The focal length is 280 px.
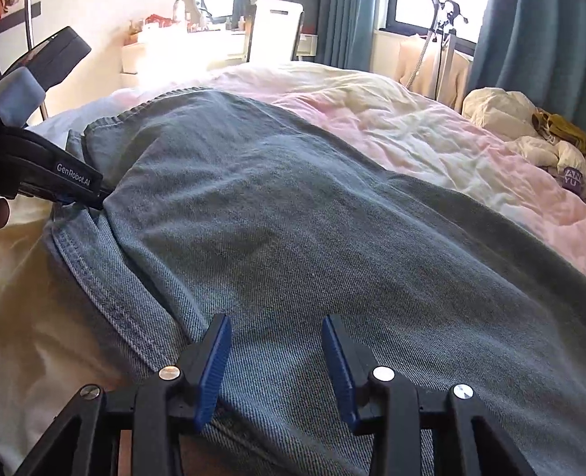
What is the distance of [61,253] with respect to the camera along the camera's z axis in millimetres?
136

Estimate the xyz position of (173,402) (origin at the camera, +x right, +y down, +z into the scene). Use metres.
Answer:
(-0.034, 0.047, 0.064)

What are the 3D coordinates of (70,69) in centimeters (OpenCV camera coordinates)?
(-13.6, -10.9, 10.6)

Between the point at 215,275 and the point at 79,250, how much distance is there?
0.10m

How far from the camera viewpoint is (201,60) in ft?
3.60

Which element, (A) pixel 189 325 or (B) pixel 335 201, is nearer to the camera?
(A) pixel 189 325

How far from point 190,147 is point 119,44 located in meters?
1.46

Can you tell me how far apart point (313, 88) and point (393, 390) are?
523 mm

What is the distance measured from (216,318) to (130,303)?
0.05m

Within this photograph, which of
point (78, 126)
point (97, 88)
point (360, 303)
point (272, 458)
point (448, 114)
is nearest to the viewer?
point (272, 458)

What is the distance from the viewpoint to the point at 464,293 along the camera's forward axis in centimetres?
14.6

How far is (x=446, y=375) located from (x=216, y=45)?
4.914ft

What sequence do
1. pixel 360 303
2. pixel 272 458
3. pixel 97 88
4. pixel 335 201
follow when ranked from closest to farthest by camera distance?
pixel 272 458 < pixel 360 303 < pixel 335 201 < pixel 97 88

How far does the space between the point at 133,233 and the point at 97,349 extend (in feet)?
0.25

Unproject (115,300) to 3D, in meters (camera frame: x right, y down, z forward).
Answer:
(-0.091, 0.032, 0.118)

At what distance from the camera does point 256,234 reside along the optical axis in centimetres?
15.9

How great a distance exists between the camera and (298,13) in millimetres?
1051

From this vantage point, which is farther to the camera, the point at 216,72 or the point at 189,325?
the point at 216,72

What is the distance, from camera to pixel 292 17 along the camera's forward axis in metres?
1.05

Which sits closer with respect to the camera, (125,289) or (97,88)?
(125,289)

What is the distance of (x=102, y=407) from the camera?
5.4 cm

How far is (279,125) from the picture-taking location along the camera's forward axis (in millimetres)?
293

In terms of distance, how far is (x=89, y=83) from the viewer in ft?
3.21
